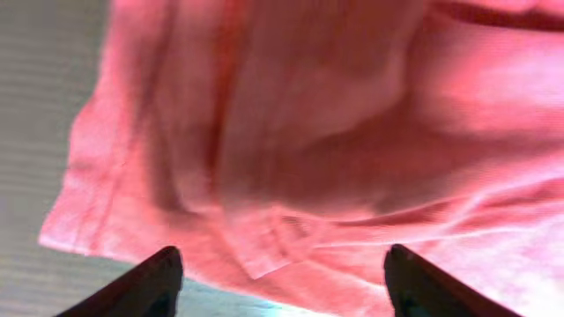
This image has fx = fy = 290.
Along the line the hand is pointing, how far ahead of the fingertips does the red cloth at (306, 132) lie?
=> ~3.2 cm
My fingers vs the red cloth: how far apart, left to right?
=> 0.9 cm right
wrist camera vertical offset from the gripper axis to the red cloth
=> 3.3 cm up
